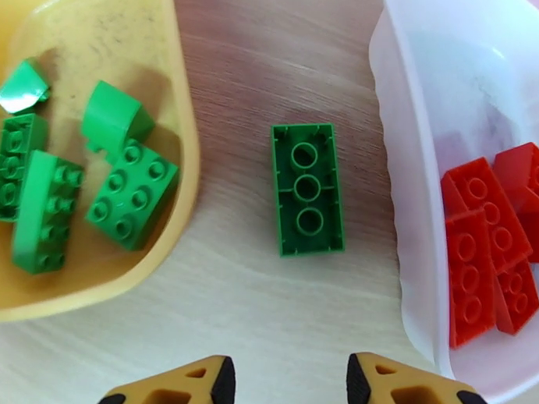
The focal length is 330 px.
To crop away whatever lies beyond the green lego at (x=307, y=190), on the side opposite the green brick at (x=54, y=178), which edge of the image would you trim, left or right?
right
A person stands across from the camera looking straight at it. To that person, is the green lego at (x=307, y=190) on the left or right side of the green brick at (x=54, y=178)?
left
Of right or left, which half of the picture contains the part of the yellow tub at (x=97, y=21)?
left
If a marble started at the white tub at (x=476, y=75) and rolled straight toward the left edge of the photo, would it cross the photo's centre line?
yes
